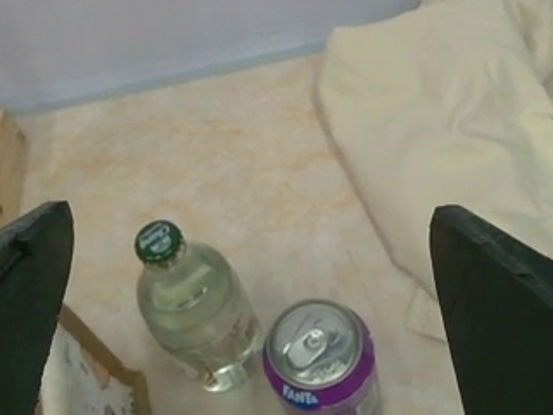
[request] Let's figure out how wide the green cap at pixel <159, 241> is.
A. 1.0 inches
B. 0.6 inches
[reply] A.
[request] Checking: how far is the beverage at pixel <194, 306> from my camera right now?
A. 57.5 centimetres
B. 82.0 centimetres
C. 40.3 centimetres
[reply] C.
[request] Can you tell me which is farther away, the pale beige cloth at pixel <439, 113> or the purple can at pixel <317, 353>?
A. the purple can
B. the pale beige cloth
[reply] B.
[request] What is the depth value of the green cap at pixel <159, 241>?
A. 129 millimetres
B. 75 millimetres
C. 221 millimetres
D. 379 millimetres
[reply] D.
